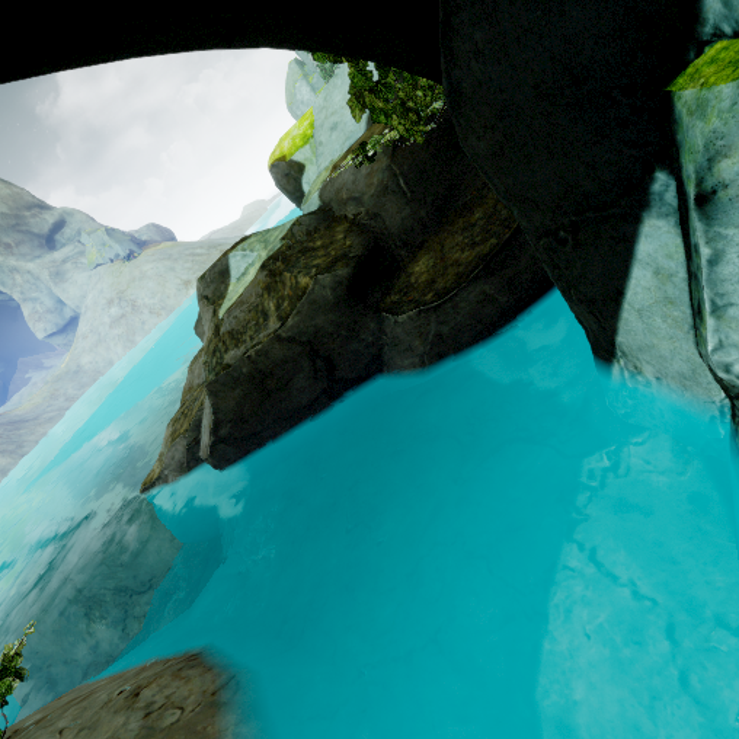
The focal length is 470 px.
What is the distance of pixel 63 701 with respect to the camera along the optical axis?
4.19m

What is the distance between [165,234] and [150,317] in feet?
64.7

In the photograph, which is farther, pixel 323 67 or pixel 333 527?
pixel 323 67

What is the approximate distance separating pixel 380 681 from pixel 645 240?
324 centimetres

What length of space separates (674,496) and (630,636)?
968mm

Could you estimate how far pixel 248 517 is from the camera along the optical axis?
6.19 meters

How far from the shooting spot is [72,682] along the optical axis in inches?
811

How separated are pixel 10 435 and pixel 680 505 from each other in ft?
141

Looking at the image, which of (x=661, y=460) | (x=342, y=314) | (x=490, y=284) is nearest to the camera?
(x=661, y=460)

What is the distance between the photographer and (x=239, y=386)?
578 cm

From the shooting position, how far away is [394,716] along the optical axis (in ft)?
9.68

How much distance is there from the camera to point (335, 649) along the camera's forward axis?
3.62 m

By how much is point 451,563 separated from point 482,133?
2.97 m

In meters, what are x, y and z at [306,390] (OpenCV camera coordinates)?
(-0.79, 0.28, 5.84)

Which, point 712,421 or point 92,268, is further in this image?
point 92,268

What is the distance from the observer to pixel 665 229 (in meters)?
2.23

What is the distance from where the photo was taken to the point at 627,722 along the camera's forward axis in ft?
7.91

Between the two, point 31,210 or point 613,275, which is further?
point 31,210

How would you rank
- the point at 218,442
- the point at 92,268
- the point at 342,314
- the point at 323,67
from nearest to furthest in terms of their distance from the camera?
the point at 342,314 < the point at 218,442 < the point at 323,67 < the point at 92,268

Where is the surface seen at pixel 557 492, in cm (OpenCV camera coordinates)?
(142, 93, 346)

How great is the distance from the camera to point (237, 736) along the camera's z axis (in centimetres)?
302

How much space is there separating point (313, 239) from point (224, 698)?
502 centimetres

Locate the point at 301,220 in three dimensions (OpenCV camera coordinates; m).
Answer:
(-0.93, -2.04, 6.55)
